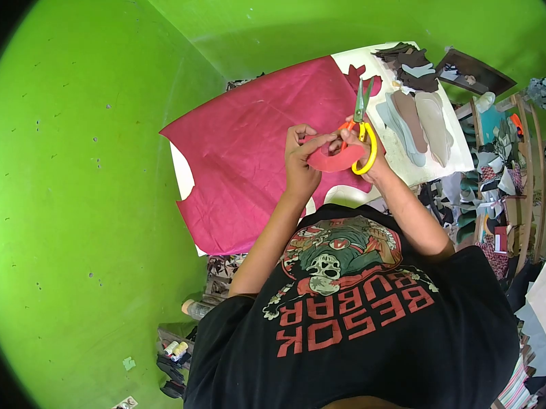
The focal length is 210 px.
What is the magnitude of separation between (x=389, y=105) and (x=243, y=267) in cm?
71.9

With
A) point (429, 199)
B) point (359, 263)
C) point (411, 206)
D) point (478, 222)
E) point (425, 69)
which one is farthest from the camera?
point (429, 199)

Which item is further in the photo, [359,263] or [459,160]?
[459,160]

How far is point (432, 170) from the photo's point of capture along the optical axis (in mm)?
589

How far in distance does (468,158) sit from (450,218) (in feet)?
2.805

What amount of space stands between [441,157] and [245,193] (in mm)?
743

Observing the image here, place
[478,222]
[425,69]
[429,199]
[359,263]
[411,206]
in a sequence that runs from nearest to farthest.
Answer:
[359,263]
[411,206]
[425,69]
[478,222]
[429,199]

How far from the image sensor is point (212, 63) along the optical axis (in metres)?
1.201

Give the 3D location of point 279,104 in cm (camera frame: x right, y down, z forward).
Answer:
(2.0, -37.2, 71.8)

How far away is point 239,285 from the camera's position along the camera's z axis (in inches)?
15.59

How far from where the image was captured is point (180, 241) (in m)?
1.261

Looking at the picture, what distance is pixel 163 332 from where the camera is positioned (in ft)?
3.117

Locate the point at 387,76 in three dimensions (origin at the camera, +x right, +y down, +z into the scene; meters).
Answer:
(0.430, -0.497, 0.611)

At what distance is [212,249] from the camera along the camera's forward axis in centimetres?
80.3

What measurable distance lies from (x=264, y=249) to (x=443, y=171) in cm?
69.2

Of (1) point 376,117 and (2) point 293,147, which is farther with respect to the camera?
(1) point 376,117

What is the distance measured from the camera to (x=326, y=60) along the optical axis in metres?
0.670

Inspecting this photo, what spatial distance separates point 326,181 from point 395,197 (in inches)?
13.16

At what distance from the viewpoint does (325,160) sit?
1.214 ft

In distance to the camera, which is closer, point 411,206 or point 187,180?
point 411,206

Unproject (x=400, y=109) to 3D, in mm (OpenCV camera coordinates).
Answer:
(456, -350, 604)

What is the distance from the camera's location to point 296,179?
1.257ft

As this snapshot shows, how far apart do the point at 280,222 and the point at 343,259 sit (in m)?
0.151
